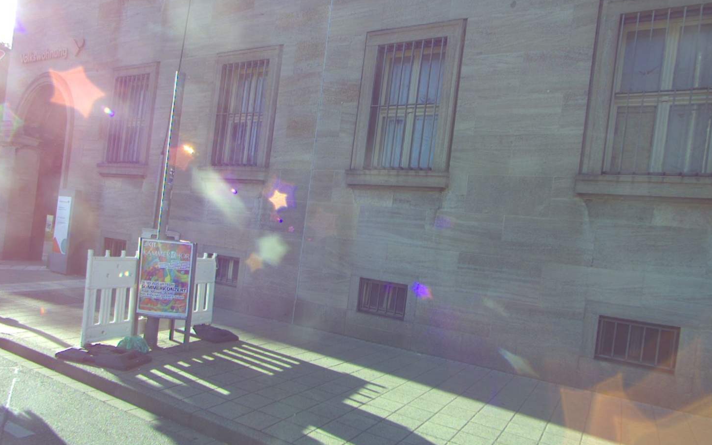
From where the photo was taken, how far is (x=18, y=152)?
13128 mm

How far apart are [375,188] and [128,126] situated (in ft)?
22.1

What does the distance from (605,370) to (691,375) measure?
33.2 inches

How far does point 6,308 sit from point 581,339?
832cm

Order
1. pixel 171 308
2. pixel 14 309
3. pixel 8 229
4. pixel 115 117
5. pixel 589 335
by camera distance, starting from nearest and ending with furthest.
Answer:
1. pixel 171 308
2. pixel 589 335
3. pixel 14 309
4. pixel 115 117
5. pixel 8 229

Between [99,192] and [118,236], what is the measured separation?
1261 mm

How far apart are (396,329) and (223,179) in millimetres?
4350

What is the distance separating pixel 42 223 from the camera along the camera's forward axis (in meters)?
14.0

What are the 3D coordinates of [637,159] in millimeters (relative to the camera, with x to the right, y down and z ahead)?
(3541, -749, 6376)

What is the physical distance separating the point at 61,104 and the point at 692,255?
15821 mm

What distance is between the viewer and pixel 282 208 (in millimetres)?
8504

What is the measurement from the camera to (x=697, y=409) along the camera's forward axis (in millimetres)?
5497

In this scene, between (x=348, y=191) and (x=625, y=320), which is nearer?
(x=625, y=320)

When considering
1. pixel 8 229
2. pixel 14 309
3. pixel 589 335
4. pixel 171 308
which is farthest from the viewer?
pixel 8 229

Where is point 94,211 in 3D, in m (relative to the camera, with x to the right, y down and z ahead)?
(-6.20, -0.25, 11.09)

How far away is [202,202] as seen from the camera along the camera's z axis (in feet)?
31.1

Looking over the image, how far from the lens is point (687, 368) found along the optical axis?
5.61 m

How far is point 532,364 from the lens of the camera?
632cm

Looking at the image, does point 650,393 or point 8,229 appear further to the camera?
point 8,229

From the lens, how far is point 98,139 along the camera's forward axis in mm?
11284

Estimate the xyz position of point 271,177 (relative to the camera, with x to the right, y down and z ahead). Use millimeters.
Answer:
(-1532, -787, 8680)

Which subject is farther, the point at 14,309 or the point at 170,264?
the point at 14,309

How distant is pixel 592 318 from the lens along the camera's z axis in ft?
20.0
